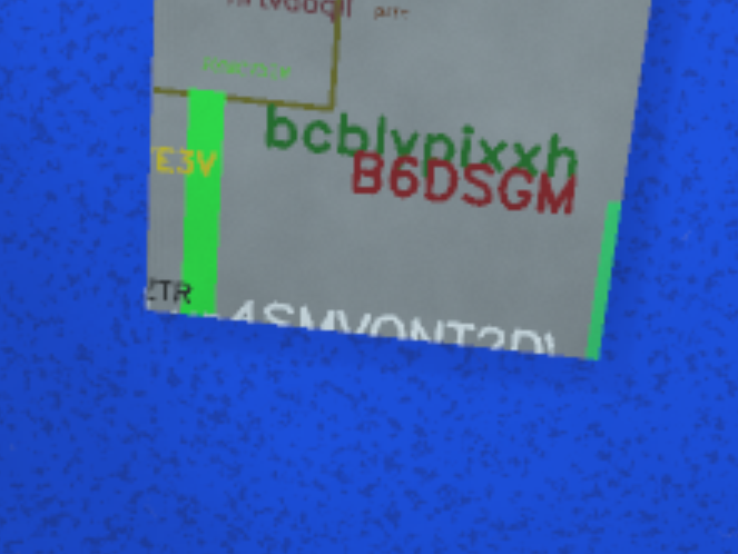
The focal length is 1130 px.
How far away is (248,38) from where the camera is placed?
305mm

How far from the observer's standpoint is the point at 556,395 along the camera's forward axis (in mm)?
345

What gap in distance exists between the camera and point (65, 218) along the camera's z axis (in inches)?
13.50

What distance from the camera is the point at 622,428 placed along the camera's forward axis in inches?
13.62

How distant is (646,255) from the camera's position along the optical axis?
32.6 centimetres
